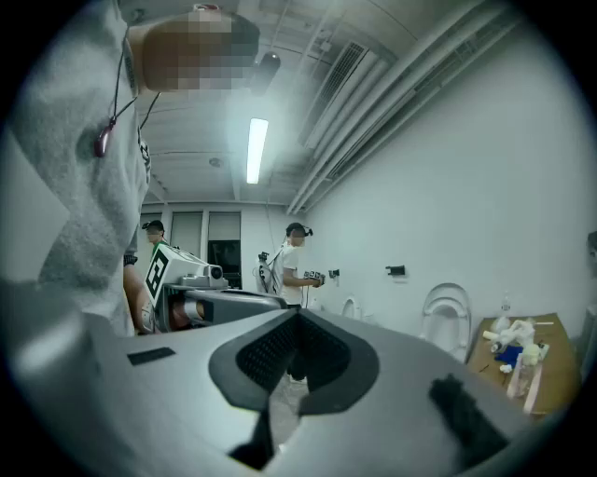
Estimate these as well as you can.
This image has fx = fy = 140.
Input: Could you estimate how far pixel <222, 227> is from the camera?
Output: 105.0 inches.
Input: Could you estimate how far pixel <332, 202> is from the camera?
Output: 90.0 inches.
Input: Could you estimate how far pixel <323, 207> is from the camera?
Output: 100.7 inches.
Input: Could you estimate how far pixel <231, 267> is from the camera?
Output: 99.4 inches.
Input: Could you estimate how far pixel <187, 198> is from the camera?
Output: 94.6 inches.
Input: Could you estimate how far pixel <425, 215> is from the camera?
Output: 38.7 inches.
